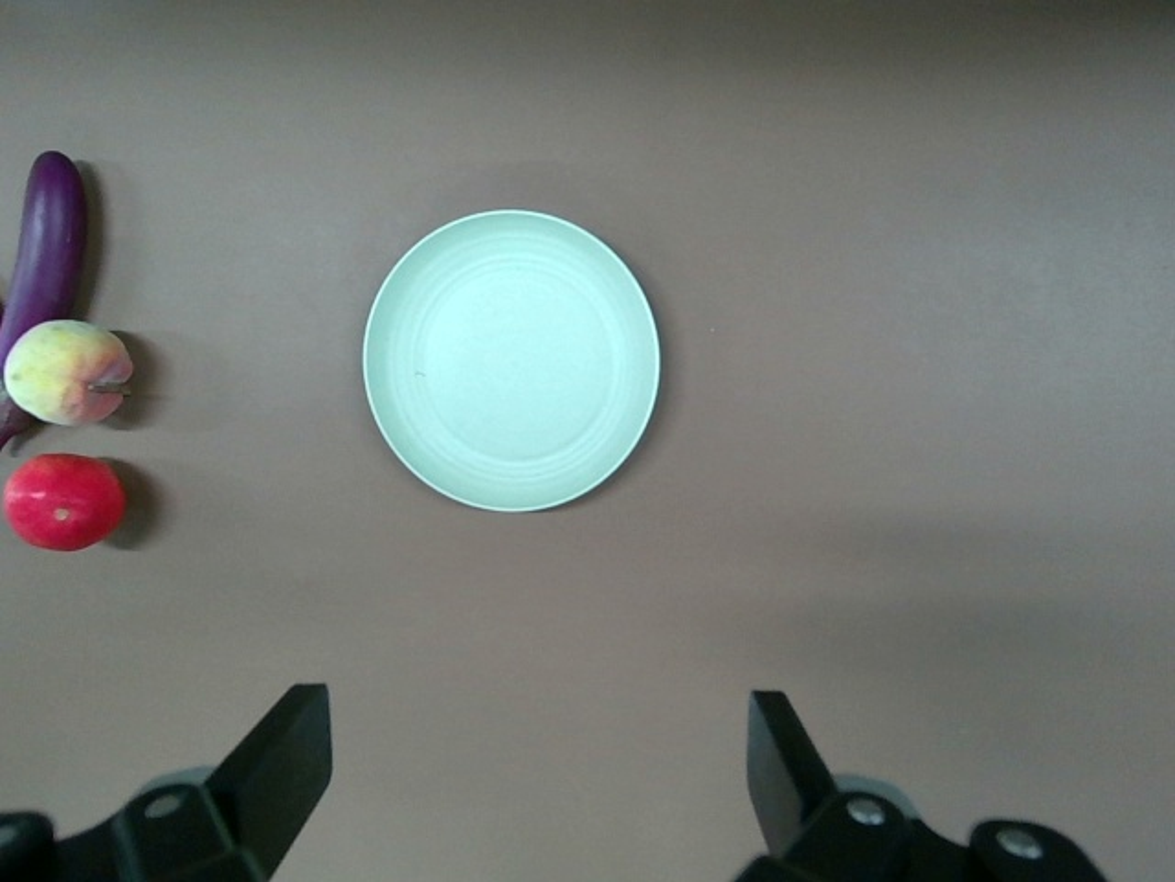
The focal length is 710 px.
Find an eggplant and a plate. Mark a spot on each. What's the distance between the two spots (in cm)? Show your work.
Eggplant: at (50, 252), depth ≈ 54.5 cm
Plate: at (511, 353), depth ≈ 55.1 cm
Gap in the image plane ≈ 36.6 cm
Depth gap = 55.1 − 54.5 = 0.6 cm
Straight-line distance = √(gap in the image plane² + depth gap²) = √(36.6² + 0.6²) = 36.6 cm
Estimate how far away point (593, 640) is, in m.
0.574
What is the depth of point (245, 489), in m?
0.587
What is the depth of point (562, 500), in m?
0.544
